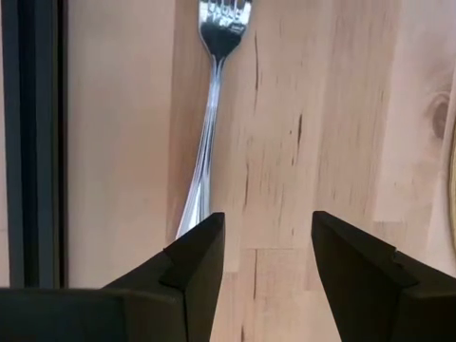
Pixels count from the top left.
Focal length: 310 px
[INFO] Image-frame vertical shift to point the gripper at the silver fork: up
